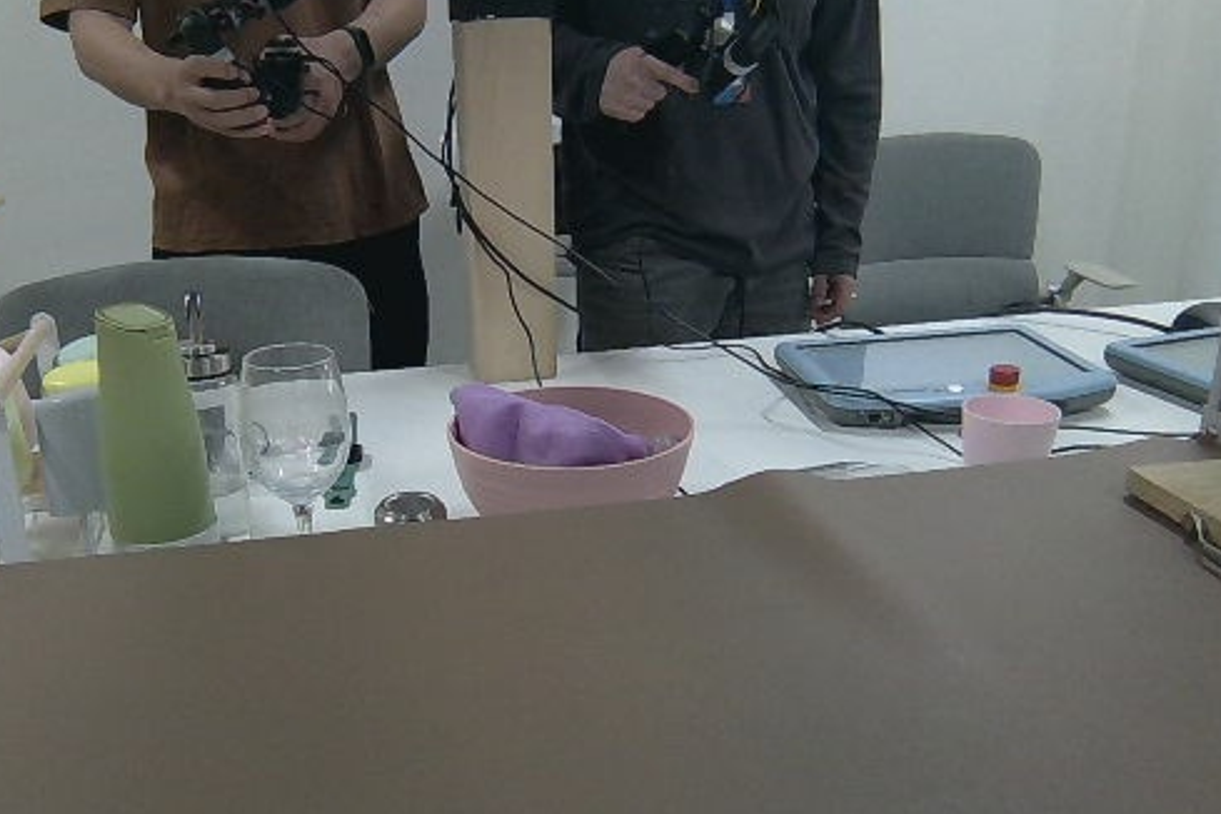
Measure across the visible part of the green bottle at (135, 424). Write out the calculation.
Physical size ≈ 5.9 cm
Edge pixels: (102, 429), (196, 417)
Size in the image = sqrt((196 - 102)^2 + (429 - 417)^2) = 95 px
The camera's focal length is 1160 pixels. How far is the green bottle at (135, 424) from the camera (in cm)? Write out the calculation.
Distance from the camera = focal length * physical size / size in the image = 1160 * 5.9 / 95 = 72.0 cm
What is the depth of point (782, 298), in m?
1.732
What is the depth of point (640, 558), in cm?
68.2
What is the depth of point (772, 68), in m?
1.609
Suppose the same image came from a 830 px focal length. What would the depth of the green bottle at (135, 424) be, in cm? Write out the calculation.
Distance from the camera = focal length * physical size / size in the image = 830 * 5.9 / 95 = 51.5 cm
